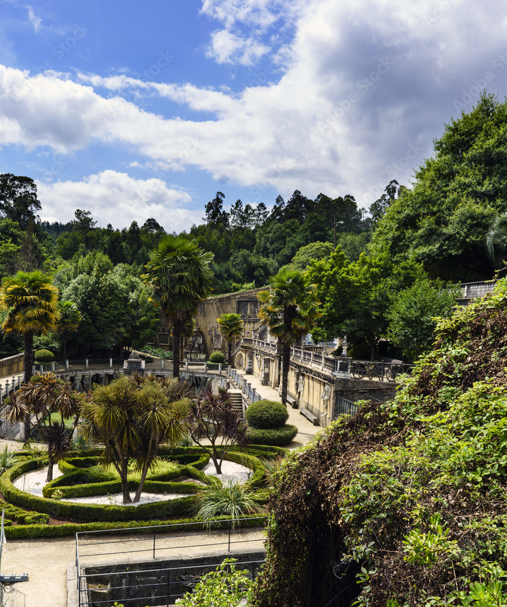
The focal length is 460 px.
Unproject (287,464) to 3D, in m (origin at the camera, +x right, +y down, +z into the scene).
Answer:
(0.57, 2.68, 7.54)

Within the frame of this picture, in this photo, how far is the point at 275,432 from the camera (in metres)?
24.0

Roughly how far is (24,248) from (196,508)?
52338mm

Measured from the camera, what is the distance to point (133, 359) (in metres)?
47.8

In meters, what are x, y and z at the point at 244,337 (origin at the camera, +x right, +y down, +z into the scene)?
(-1.07, 4.14, 55.16)

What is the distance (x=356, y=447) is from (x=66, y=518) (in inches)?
513

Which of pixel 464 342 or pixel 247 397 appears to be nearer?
pixel 464 342

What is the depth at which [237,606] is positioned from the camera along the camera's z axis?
7857 mm

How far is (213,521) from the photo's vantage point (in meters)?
14.7

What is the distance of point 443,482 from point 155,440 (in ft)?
44.1

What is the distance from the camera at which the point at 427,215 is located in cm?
3250

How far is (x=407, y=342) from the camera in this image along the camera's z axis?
24266mm

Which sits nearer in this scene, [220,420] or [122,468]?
[122,468]

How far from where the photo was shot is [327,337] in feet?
104

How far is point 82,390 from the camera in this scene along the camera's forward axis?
1764 inches

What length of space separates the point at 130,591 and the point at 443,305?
62.8 ft

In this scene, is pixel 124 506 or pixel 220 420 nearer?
pixel 124 506

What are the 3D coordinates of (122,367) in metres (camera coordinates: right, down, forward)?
(-13.47, 6.64, 46.92)

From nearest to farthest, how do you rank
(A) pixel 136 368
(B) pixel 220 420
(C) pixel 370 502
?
(C) pixel 370 502
(B) pixel 220 420
(A) pixel 136 368

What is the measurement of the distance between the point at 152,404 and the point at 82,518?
4449mm

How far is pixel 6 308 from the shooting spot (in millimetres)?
28822

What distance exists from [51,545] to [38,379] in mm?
10623

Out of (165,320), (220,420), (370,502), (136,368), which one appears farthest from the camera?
(136,368)
